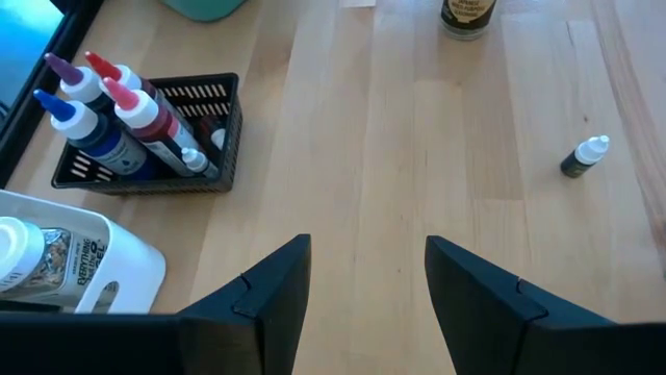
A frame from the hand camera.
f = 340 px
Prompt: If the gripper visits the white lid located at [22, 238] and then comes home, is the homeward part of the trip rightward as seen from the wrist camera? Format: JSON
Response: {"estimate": "yes"}

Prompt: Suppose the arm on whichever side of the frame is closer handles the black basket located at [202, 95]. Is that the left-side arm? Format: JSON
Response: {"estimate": "yes"}

